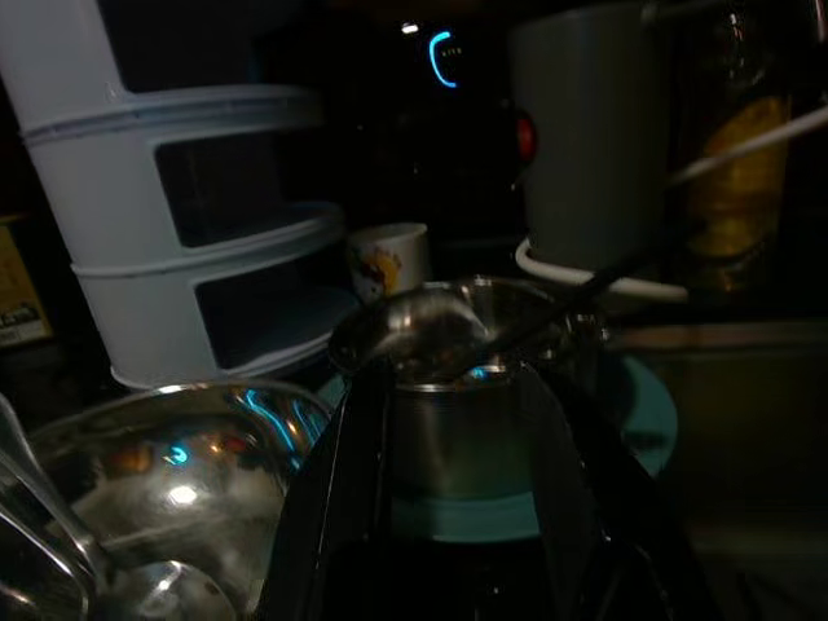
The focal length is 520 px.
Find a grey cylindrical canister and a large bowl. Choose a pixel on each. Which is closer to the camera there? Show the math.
Grey cylindrical canister: pixel (588, 65), depth ≈ 38.1 cm
Large bowl: pixel (176, 472), depth ≈ 21.2 cm
Comparison: 21.2 < 38.1
Closer to the camera: large bowl
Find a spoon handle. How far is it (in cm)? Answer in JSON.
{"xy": [73, 524], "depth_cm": 19.9}
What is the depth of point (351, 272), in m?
0.54
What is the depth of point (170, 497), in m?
0.21
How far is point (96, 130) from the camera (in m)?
0.35
